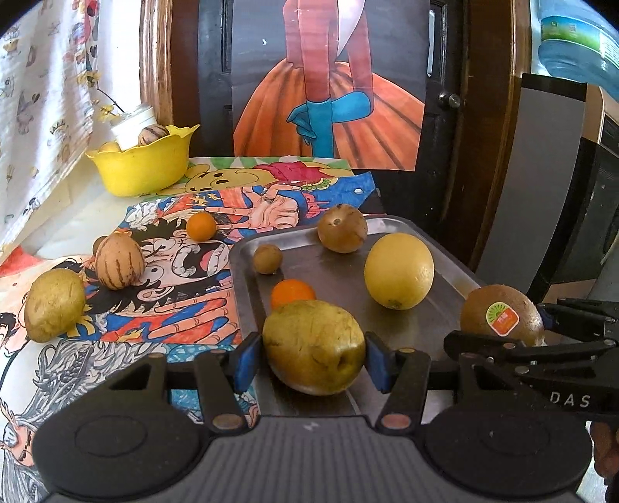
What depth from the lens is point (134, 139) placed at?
14.43 inches

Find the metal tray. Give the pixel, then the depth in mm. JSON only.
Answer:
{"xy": [445, 271], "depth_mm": 255}

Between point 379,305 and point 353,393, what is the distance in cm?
8.6

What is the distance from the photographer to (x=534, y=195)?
51.5 centimetres

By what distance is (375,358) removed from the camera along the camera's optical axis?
11.8cm

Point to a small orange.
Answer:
(292, 293)

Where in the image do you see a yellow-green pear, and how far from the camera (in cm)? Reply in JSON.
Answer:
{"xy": [314, 346], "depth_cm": 12.2}

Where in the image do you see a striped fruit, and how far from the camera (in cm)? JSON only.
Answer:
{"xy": [119, 261], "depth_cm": 21.4}

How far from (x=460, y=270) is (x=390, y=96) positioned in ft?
2.412

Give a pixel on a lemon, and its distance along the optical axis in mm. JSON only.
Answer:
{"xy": [399, 271], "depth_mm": 194}

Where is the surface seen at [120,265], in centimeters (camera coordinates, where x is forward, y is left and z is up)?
(21.5, 17.1, 0.3)

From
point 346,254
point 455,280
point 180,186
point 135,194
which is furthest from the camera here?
point 180,186

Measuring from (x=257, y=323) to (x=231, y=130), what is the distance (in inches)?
28.95

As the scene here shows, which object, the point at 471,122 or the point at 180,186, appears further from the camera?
the point at 471,122

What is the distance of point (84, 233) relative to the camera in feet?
1.075

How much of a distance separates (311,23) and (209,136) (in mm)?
450

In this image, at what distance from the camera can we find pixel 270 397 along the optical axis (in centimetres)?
14.4

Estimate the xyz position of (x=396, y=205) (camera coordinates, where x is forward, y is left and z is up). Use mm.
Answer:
(968, -299, 223)

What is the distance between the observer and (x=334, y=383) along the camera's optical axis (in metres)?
0.121

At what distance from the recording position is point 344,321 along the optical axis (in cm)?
13.0

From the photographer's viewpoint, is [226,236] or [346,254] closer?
[346,254]

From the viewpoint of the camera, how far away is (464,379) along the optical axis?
7.4 cm
